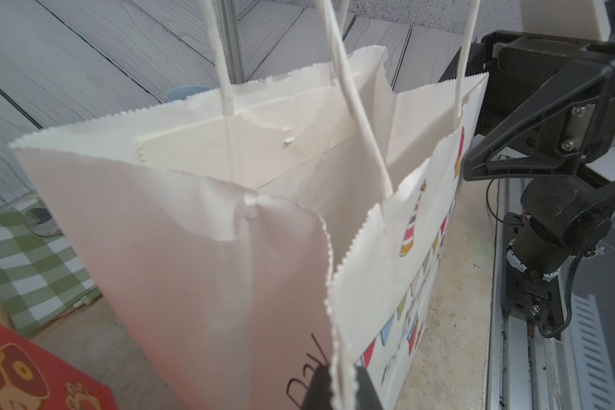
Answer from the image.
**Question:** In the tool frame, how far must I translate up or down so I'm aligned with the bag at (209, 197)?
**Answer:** 5.3 centimeters up

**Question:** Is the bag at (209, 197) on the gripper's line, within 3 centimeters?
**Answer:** nope

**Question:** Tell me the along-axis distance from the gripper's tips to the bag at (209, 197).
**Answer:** 1.6 centimeters

